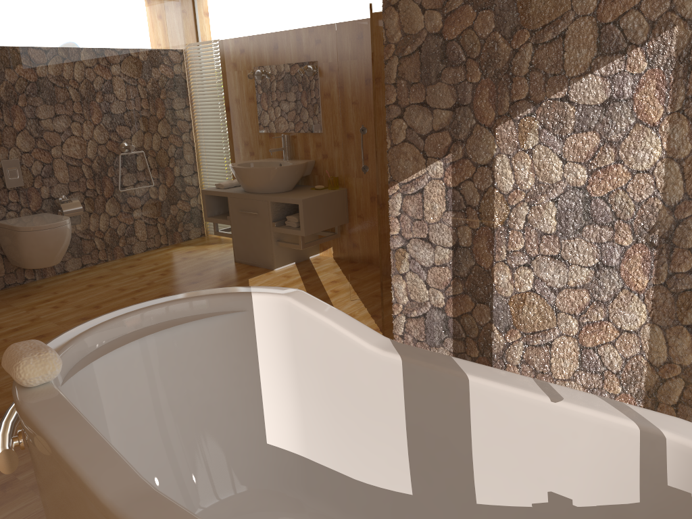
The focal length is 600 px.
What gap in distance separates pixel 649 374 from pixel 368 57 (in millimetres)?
2186

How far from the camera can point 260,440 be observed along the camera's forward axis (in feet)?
6.30

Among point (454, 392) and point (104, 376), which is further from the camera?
point (104, 376)

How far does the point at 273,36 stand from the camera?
4.65 metres

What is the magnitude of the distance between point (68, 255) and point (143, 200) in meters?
0.80

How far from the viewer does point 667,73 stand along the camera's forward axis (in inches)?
76.5

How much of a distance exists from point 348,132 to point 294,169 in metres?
1.07

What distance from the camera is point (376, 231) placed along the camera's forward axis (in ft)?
12.0

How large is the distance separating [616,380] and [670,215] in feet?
2.19

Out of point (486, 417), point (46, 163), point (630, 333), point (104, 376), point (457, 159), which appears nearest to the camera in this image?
point (486, 417)

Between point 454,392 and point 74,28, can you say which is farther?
point 74,28

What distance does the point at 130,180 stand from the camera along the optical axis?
5091mm

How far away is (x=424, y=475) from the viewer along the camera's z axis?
1.61 meters

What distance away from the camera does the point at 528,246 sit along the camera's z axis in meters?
2.39

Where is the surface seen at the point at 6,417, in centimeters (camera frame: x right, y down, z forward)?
(-81, 38, 144)

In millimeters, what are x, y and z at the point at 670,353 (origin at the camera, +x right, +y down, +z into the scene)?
(1161, 338, 2148)

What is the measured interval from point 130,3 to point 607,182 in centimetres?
425

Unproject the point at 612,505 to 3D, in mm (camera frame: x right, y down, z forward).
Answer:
(576, 532, 1294)

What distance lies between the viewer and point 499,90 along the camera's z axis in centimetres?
231

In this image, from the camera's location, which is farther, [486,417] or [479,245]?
[479,245]

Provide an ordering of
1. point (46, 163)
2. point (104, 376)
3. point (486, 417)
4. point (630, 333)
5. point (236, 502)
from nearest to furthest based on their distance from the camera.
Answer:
point (486, 417) < point (104, 376) < point (236, 502) < point (630, 333) < point (46, 163)

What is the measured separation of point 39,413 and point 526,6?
2.01 metres

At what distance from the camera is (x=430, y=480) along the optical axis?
1.60 m
